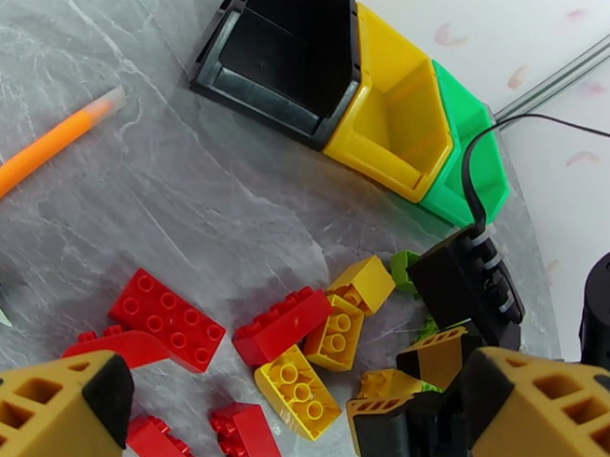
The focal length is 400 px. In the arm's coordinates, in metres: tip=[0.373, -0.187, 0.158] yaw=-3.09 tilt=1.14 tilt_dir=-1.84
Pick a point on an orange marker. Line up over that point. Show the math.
Orange marker: at (45, 149)
Where the gripper would land: (153, 379)
Gap right in the image ≈ -0.096 m
Gap up in the image ≈ 0.118 m
Image right, in the arm's axes = (cos(yaw), sin(yaw)) = (cos(-3.09), sin(-3.09)) = (-0.999, -0.052)
Image up, in the arm's axes = (-sin(yaw), cos(yaw)) = (0.052, -0.999)
Move = gap right × image right + gap up × image up = -0.096 × (-0.999, -0.052) + 0.118 × (0.052, -0.999) = (0.102, -0.113) m
Goal = tip + move = (0.373, -0.187) + (0.102, -0.113) = (0.475, -0.300) m
Distance to move = √(0.102² + (-0.113)²) = 0.152 m
Lined up already (within 0.02 m)? 0.152 ≥ 0.02, so no
